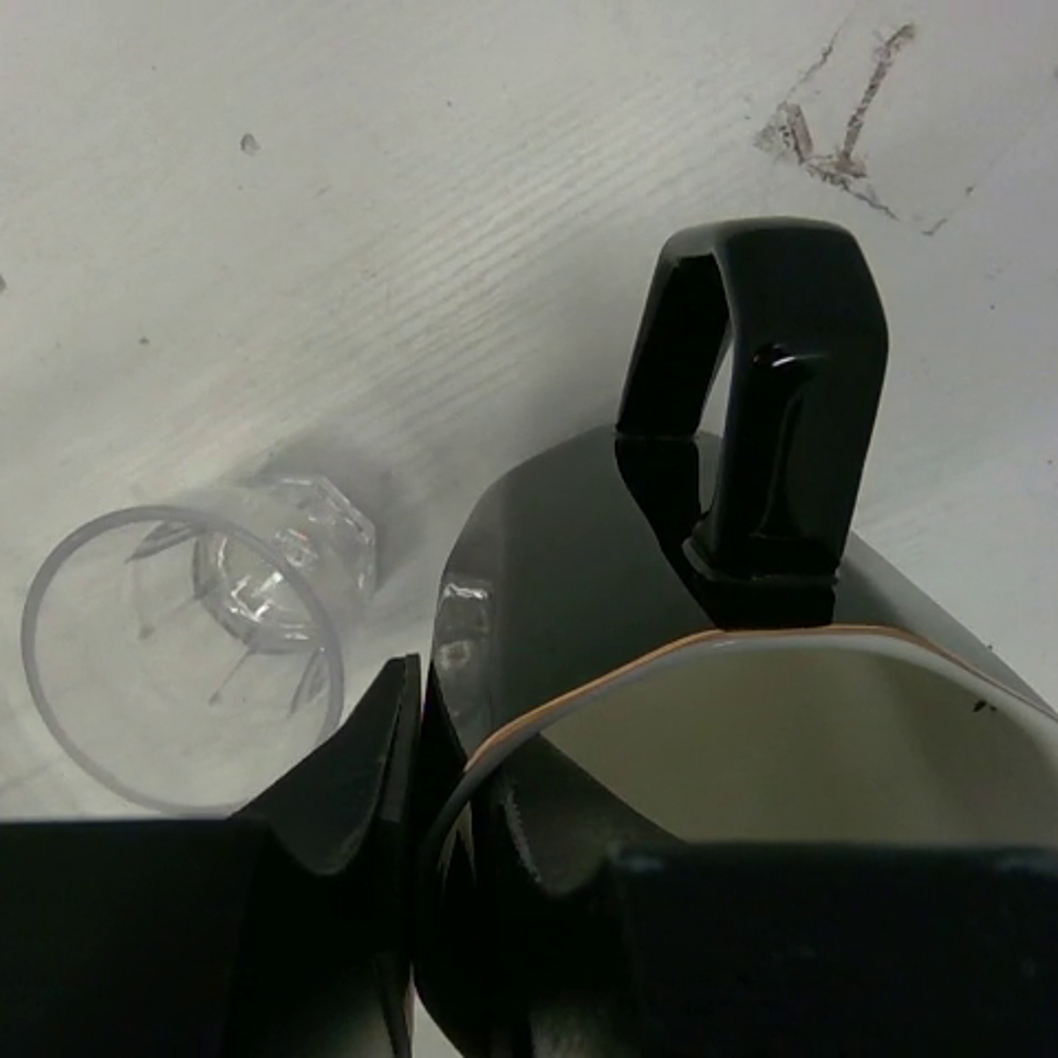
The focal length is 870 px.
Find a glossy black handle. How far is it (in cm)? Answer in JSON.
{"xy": [774, 292], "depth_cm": 8.9}
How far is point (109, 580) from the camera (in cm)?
23.6
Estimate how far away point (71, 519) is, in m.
0.232
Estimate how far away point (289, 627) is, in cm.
23.3
